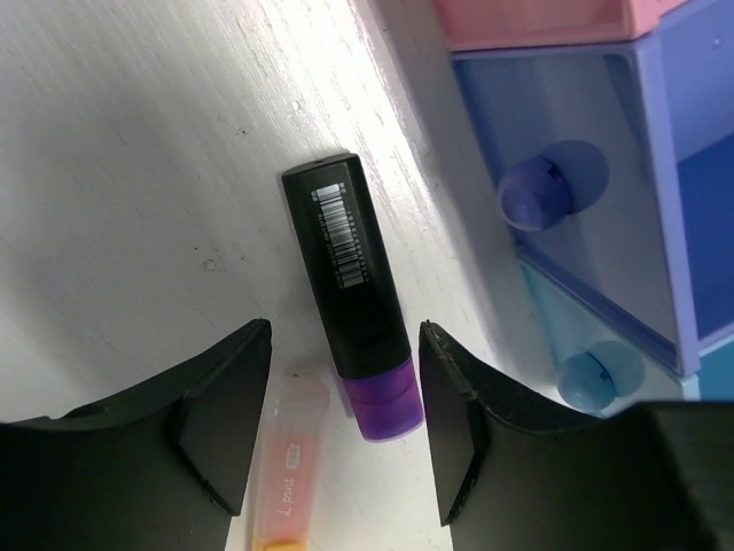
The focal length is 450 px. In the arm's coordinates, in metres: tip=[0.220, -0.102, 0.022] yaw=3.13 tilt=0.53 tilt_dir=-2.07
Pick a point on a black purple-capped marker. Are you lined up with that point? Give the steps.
Black purple-capped marker: pixel (350, 293)
Spot straight below the gripper: (342, 330)
Gap right in the picture ≈ 0.002 m
Gap up in the picture ≈ 0.015 m
Picture right, in the arm's axes = (cos(yaw), sin(yaw)) = (cos(3.13), sin(3.13)) = (-1.000, 0.012)
Picture up, in the arm's axes = (-sin(yaw), cos(yaw)) = (-0.012, -1.000)
Move = gap right × picture right + gap up × picture up = 0.002 × (-1.000, 0.012) + 0.015 × (-0.012, -1.000) = (-0.002, -0.015) m
New position = tip + move = (0.220, -0.102) + (-0.002, -0.015) = (0.218, -0.117) m
Length of the move = √((-0.002)² + (-0.015)²) = 0.015 m
Lined up (within 0.02 m)? 0.015 < 0.02, so yes
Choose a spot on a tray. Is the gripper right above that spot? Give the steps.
Tray: pixel (642, 172)
Spot straight below the gripper: (342, 330)
Gap right in the picture ≈ 0.043 m
Gap up in the picture ≈ 0.061 m
Picture right, in the arm's axes = (cos(yaw), sin(yaw)) = (cos(3.13), sin(3.13)) = (-1.000, 0.012)
Picture up, in the arm's axes = (-sin(yaw), cos(yaw)) = (-0.012, -1.000)
Move = gap right × picture right + gap up × picture up = 0.043 × (-1.000, 0.012) + 0.061 × (-0.012, -1.000) = (-0.044, -0.060) m
New position = tip + move = (0.220, -0.102) + (-0.044, -0.060) = (0.176, -0.162) m
Length of the move = √((-0.044)² + (-0.060)²) = 0.074 m
Lined up (within 0.02 m)? 0.074 ≥ 0.02, so no
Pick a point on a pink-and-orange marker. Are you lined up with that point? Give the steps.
Pink-and-orange marker: pixel (287, 471)
Spot straight below the gripper: (342, 330)
Gap right in the picture ≈ -0.022 m
Gap up in the picture ≈ -0.063 m
Picture right, in the arm's axes = (cos(yaw), sin(yaw)) = (cos(3.13), sin(3.13)) = (-1.000, 0.012)
Picture up, in the arm's axes = (-sin(yaw), cos(yaw)) = (-0.012, -1.000)
Move = gap right × picture right + gap up × picture up = -0.022 × (-1.000, 0.012) + (-0.063) × (-0.012, -1.000) = (0.023, 0.063) m
New position = tip + move = (0.220, -0.102) + (0.023, 0.063) = (0.243, -0.039) m
Length of the move = √(0.023² + 0.063²) = 0.067 m
Lined up (within 0.02 m)? 0.067 ≥ 0.02, so no
